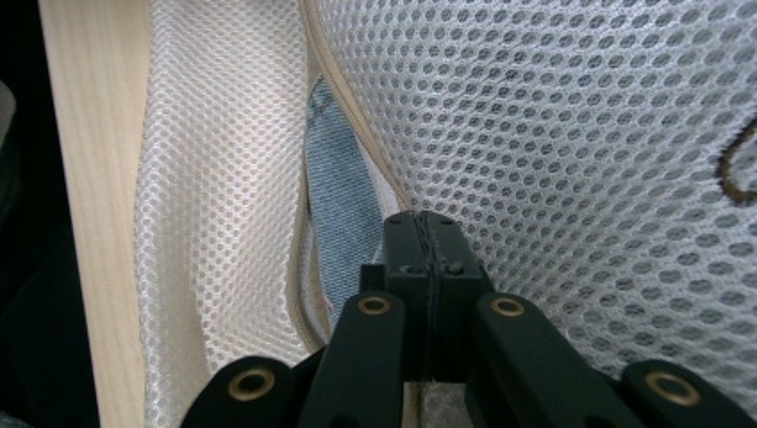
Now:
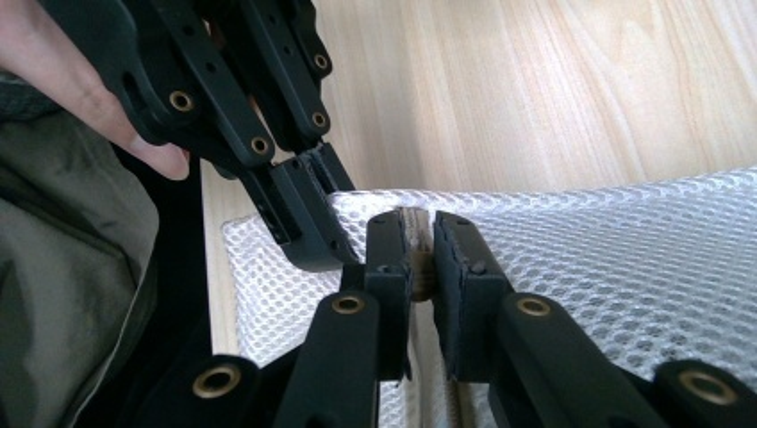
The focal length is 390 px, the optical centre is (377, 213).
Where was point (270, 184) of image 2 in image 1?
moved
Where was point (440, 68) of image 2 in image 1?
out of view
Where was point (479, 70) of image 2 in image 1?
out of view
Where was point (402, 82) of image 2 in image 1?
out of view
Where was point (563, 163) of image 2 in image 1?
out of view
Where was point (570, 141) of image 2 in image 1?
out of view
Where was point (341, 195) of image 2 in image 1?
moved
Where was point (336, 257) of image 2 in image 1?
moved
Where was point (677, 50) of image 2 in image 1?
out of view
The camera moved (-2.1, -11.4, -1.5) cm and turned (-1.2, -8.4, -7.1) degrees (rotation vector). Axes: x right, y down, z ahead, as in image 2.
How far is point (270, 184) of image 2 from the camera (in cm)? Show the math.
Same point in image 1: it moved, so can't triangulate
Depth: about 11.7 cm
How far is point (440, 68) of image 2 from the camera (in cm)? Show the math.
Same point in image 1: out of view, so can't triangulate
Depth: about 21.8 cm
